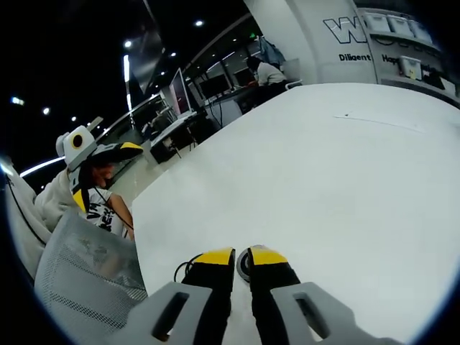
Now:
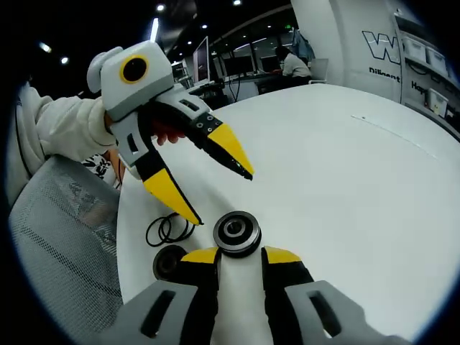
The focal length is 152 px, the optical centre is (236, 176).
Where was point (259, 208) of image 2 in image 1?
[270, 235]
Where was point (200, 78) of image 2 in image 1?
[181, 111]
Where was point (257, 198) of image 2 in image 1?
[266, 227]
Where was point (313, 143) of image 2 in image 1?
[304, 157]
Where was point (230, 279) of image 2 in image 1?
hidden
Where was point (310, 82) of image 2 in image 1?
[287, 86]
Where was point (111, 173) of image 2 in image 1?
[117, 221]
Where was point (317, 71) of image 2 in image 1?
[290, 73]
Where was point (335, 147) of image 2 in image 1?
[326, 156]
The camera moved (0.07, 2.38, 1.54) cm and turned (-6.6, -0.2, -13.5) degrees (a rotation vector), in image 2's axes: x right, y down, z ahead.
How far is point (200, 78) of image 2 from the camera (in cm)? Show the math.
Same point in image 1: (181, 111)
Lens distortion: too large to triangulate
Estimated depth ≈ 68.9 cm
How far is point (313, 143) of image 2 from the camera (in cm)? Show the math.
Same point in image 1: (304, 157)
Lens distortion: too large to triangulate
Estimated depth ≈ 23.3 cm
